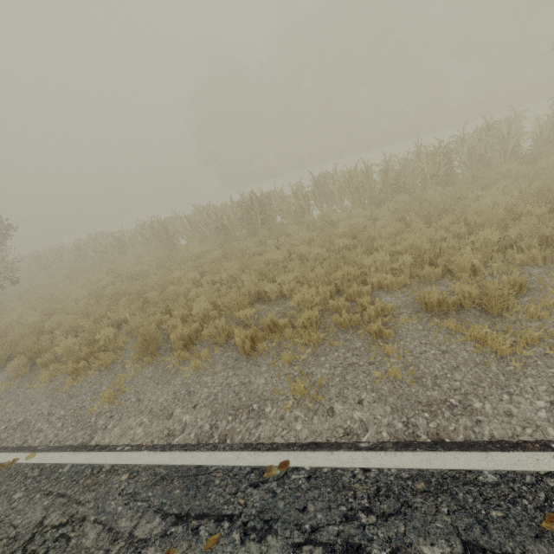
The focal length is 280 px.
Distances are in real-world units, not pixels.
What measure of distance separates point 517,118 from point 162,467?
17.2 meters

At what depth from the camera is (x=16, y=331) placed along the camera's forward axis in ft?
27.9

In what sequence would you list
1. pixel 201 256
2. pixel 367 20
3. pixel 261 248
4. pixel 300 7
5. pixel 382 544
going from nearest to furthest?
pixel 382 544, pixel 261 248, pixel 201 256, pixel 367 20, pixel 300 7

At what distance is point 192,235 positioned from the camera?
14.2 m

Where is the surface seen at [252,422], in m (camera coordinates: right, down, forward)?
(-0.33, 1.96, 3.73)

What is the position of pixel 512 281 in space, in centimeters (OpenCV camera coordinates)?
(343, 7, 402)

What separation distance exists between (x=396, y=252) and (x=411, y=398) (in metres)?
4.23

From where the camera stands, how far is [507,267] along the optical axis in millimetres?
5164

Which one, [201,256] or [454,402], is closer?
[454,402]

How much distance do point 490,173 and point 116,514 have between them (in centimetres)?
1202

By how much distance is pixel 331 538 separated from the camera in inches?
90.2

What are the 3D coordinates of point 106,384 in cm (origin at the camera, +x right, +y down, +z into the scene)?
(-343, 217, 559)

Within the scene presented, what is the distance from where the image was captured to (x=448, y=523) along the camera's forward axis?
217cm

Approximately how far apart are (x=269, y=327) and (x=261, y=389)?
1305 mm

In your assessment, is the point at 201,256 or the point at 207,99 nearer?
the point at 201,256

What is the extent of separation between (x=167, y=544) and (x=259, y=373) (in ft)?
7.51

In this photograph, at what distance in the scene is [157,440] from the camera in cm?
392

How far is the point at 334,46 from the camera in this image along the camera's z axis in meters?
30.8

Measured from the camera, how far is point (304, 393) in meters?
3.94

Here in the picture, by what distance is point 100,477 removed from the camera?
3508 millimetres

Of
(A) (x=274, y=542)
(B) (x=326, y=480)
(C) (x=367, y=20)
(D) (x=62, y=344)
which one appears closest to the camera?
(A) (x=274, y=542)

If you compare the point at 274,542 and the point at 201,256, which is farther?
the point at 201,256
